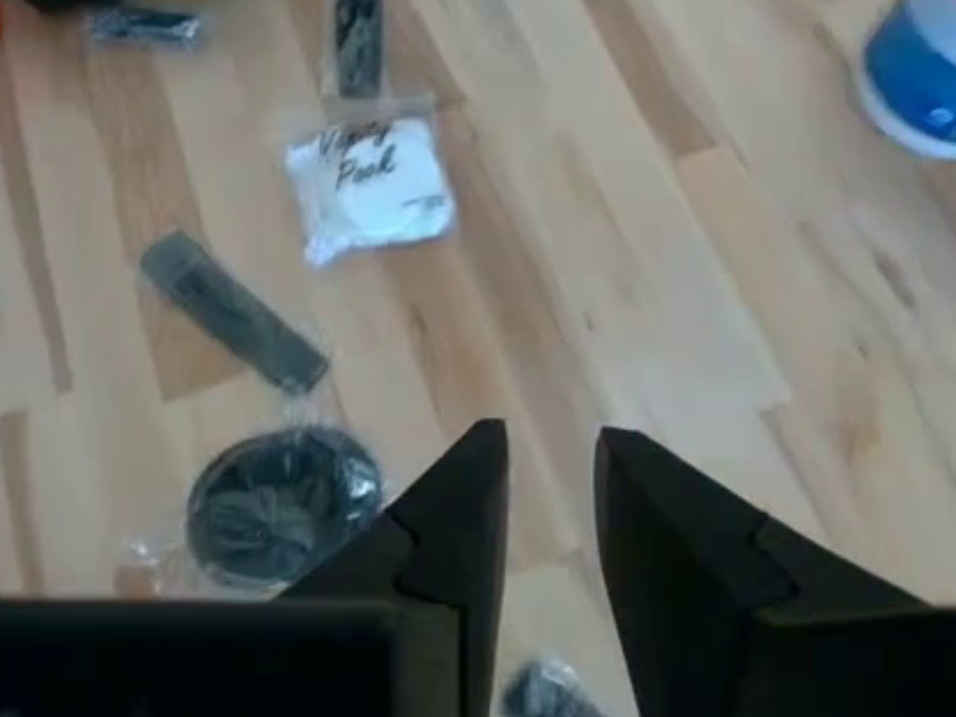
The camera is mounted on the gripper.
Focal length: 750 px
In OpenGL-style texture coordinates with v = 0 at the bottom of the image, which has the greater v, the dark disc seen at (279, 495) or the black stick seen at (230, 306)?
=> The black stick
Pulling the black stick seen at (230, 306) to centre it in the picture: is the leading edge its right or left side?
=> Right
